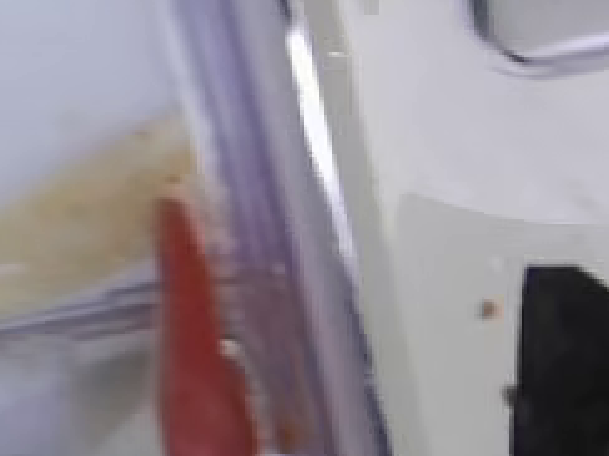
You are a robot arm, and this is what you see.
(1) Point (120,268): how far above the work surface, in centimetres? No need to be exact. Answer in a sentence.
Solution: Point (120,268) is 0 cm above the work surface.
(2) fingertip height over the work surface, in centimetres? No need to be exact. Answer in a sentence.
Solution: To bring its tips level with the work surface, the hand must descend 11 cm.
